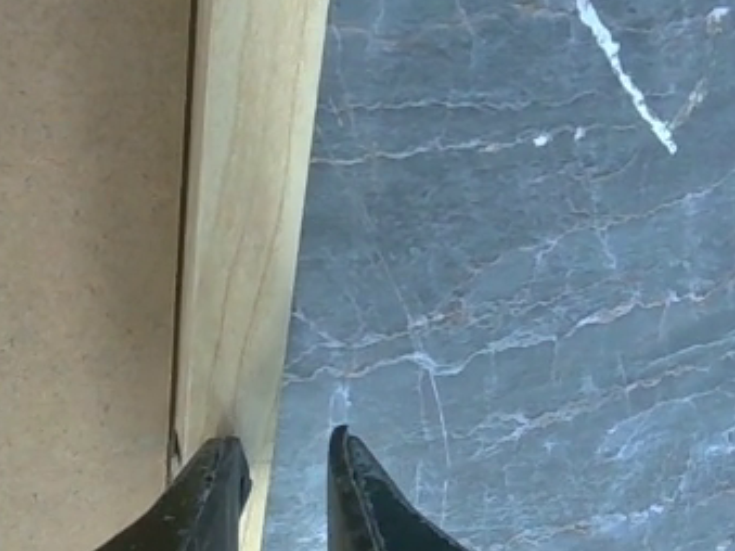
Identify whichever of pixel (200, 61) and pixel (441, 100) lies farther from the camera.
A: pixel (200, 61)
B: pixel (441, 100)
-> B
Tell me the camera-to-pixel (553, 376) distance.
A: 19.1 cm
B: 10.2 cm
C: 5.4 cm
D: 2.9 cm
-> A
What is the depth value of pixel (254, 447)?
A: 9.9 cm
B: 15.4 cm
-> B
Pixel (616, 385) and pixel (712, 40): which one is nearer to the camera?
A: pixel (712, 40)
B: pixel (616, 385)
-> A
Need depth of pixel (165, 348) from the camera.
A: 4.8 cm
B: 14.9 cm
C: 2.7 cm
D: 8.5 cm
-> B
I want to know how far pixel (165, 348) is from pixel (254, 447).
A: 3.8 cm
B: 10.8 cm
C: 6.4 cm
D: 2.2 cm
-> D
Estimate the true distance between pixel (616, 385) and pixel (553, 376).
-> 1.7 cm
